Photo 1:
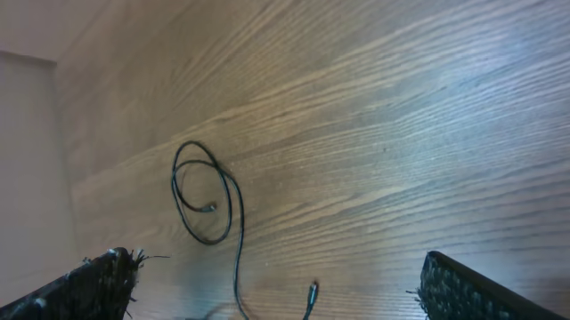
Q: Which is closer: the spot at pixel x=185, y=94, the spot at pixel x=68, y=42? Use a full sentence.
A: Of the spot at pixel x=185, y=94 and the spot at pixel x=68, y=42, the shallower in depth is the spot at pixel x=185, y=94.
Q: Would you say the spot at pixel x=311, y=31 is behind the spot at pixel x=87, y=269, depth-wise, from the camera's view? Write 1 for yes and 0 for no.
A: 1
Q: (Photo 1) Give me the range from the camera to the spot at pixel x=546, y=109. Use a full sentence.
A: As far as I can tell, the spot at pixel x=546, y=109 is 24.2 centimetres from the camera.
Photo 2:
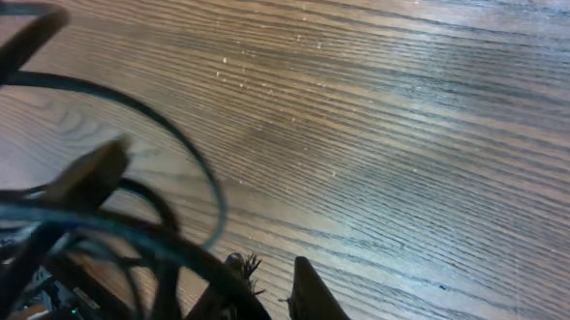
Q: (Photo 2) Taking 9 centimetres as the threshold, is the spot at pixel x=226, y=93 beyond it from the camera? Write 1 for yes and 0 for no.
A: 1
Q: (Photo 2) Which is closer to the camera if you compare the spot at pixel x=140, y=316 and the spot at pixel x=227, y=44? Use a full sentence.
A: Between the spot at pixel x=140, y=316 and the spot at pixel x=227, y=44, the one more in the foreground is the spot at pixel x=227, y=44.
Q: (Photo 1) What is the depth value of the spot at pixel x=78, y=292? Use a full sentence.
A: The range from the camera to the spot at pixel x=78, y=292 is 6.7 centimetres.
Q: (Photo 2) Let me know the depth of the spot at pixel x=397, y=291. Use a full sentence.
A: From the lens, the spot at pixel x=397, y=291 is about 17.6 centimetres away.
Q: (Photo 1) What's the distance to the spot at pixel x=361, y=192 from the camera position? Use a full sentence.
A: In camera coordinates, the spot at pixel x=361, y=192 has a depth of 34.1 centimetres.
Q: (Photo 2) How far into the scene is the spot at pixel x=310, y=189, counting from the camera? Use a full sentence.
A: The picture puts the spot at pixel x=310, y=189 at a depth of 18.8 centimetres.
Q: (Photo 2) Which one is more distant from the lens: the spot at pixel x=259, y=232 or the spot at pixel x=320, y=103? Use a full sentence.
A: Of the spot at pixel x=259, y=232 and the spot at pixel x=320, y=103, the one farther from the camera is the spot at pixel x=259, y=232.
